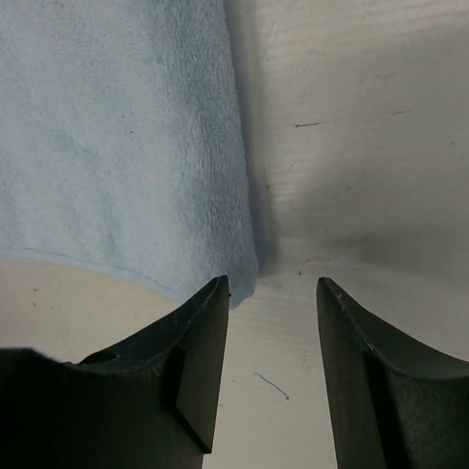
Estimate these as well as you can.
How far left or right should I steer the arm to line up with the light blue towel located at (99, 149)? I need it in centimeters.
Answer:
8.8 centimeters left
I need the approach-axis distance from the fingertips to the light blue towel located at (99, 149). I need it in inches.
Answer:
about 3.0 inches
